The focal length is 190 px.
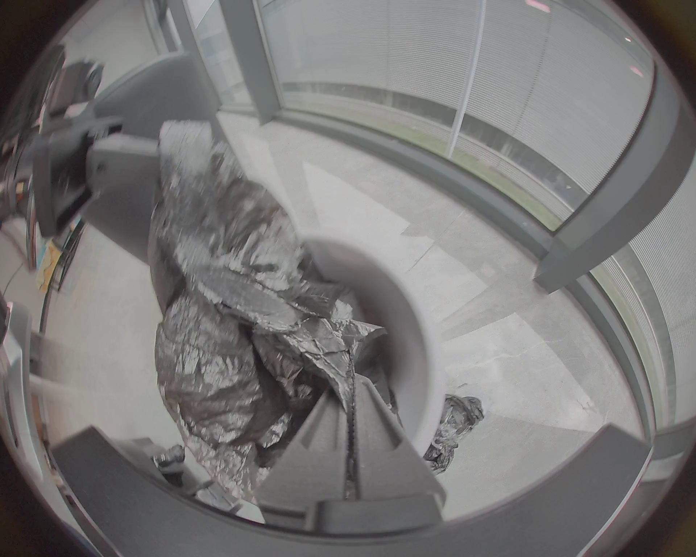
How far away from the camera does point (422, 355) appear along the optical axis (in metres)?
0.12

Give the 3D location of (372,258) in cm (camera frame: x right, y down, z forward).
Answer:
(1.9, -1.6, 15.1)

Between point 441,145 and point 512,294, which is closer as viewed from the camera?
point 512,294

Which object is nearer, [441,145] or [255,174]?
[441,145]

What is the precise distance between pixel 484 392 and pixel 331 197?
1.992ft

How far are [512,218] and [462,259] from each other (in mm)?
207

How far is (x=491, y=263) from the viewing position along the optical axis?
0.40m

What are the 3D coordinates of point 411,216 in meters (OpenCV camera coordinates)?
(0.167, -0.163, 0.470)

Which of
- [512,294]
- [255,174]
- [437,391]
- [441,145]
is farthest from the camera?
[255,174]

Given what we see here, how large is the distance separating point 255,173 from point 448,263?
73.2 cm

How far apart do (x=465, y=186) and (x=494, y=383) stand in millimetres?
501

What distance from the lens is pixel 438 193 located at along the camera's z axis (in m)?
0.50

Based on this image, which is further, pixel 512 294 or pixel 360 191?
pixel 360 191

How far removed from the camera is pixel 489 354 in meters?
0.31

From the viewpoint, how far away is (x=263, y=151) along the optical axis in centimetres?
70.4

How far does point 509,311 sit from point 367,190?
19.33 inches

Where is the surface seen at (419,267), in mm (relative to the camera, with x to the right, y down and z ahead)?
(161, -24, 406)

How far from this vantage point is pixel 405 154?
523mm

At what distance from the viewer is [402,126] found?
0.52 meters

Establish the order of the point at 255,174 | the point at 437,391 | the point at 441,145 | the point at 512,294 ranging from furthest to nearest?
the point at 255,174 > the point at 441,145 > the point at 512,294 > the point at 437,391

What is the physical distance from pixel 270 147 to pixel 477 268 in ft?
3.04

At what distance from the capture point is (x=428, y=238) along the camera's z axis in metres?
0.44

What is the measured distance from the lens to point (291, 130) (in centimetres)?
76.8
